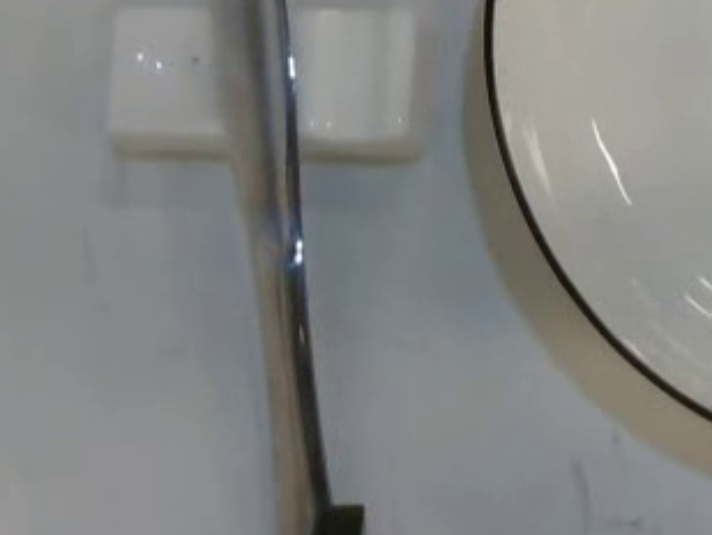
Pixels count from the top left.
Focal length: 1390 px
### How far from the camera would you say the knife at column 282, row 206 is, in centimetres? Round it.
33 centimetres, roughly.

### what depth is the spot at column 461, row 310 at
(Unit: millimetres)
Looks like 316 millimetres.

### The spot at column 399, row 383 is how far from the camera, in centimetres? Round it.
It's about 32 centimetres away.

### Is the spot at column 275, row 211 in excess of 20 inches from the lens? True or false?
false

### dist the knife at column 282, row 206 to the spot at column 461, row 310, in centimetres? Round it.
approx 5 centimetres

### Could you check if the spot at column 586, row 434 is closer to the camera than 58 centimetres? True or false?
true

